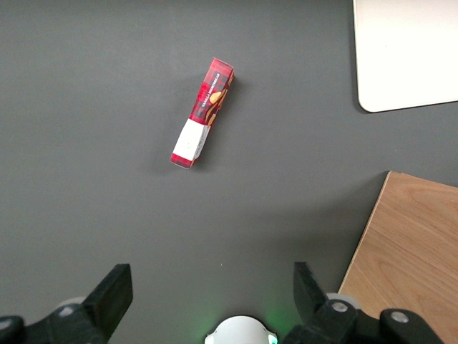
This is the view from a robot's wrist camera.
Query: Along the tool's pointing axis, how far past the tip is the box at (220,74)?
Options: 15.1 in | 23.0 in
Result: 15.1 in
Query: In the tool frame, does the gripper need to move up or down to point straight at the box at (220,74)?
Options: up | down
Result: up
